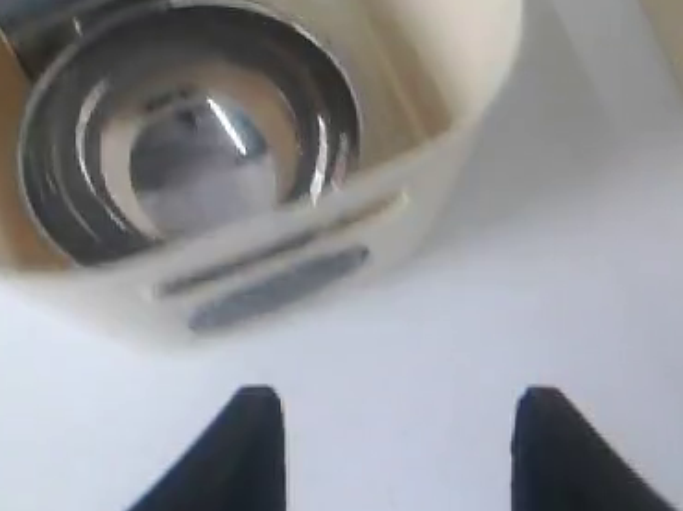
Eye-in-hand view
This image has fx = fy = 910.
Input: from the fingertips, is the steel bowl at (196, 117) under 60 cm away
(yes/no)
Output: Yes
